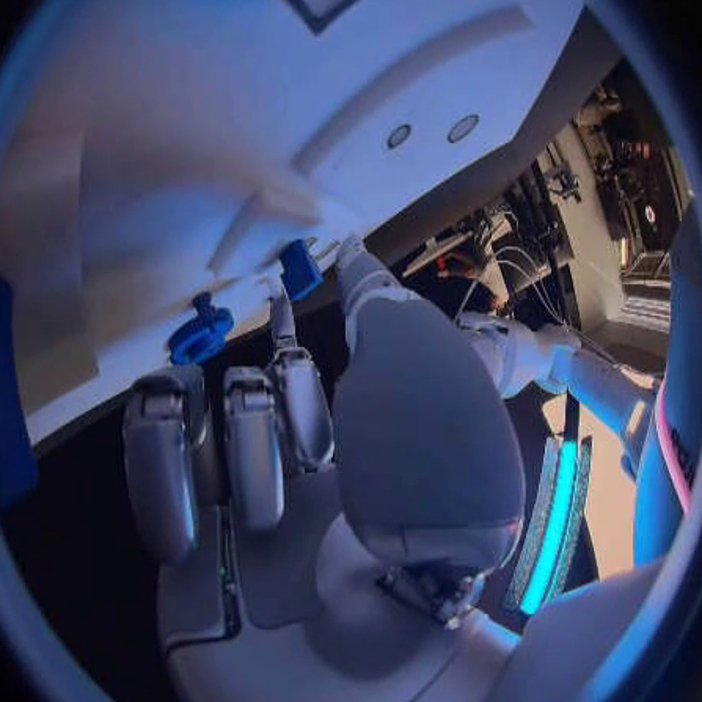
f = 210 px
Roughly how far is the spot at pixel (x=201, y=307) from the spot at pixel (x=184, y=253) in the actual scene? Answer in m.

0.05

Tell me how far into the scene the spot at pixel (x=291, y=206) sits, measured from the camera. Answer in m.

0.09

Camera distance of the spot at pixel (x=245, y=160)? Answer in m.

0.06

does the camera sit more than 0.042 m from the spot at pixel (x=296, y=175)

Yes

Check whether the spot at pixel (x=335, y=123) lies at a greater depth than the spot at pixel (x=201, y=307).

No

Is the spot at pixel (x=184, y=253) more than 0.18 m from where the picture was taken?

No

